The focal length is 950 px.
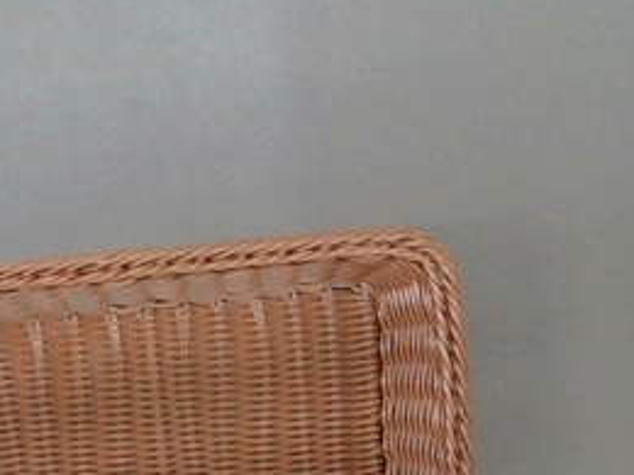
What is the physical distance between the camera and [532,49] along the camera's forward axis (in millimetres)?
585

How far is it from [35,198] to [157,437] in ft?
0.524

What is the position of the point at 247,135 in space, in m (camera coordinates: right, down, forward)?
(-0.042, -0.059, 0.558)

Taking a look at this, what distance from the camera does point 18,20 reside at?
0.530 meters

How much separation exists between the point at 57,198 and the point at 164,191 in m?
0.063

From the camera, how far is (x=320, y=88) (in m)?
0.564

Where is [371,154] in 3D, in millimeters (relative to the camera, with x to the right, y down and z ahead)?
(30, -47, 572)

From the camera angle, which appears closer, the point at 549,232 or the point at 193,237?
the point at 193,237

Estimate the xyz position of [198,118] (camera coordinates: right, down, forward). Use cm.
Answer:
(-6.9, -6.9, 55.2)

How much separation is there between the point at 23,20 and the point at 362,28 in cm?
19.4

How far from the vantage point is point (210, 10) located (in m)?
0.550

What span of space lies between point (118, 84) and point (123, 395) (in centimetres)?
18.3

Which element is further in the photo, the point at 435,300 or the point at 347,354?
the point at 347,354

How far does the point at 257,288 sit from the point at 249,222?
0.039 metres

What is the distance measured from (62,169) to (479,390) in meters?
0.285

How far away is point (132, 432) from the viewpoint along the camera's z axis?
554 mm

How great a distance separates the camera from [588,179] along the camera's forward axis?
1.955 feet

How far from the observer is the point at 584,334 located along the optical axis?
0.602 metres

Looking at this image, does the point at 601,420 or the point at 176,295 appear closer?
the point at 176,295

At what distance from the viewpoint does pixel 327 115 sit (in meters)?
0.566

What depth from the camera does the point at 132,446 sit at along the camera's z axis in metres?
0.555
